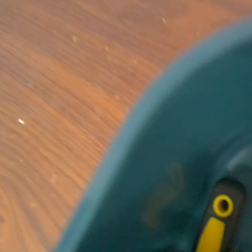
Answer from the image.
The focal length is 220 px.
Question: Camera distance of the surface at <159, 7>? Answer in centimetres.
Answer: 16.8cm

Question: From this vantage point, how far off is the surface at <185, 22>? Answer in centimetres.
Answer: 15.1cm

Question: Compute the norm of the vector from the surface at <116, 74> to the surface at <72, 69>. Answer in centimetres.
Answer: 4.3cm

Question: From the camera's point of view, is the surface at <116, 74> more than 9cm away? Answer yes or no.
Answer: yes

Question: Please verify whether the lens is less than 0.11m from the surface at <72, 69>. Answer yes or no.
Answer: no

